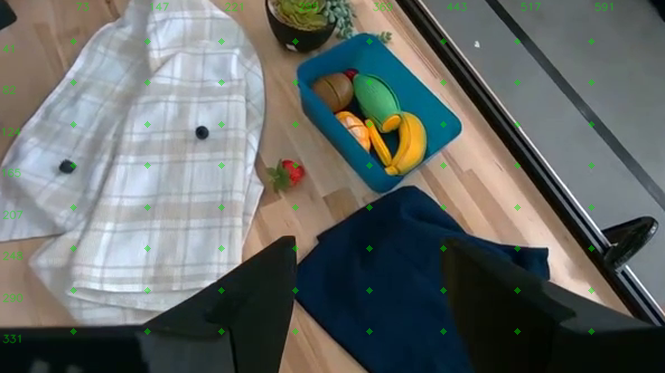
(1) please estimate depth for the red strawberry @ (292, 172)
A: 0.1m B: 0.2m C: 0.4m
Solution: C
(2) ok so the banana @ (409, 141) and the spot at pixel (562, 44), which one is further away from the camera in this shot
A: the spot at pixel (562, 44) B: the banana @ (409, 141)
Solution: A
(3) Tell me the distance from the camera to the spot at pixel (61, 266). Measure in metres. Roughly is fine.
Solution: 0.3m
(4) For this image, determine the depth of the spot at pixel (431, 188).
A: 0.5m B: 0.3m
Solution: A
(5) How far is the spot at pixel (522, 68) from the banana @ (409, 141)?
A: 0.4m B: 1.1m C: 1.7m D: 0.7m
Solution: C
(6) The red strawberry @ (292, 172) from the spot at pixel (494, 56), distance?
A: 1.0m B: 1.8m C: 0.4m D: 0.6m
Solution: B
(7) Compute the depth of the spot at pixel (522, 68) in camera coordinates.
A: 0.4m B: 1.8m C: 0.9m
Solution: B
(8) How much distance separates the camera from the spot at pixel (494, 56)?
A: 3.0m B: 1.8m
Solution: B
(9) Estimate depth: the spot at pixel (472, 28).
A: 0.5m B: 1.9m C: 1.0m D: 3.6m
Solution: B
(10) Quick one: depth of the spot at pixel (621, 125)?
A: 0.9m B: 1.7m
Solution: B
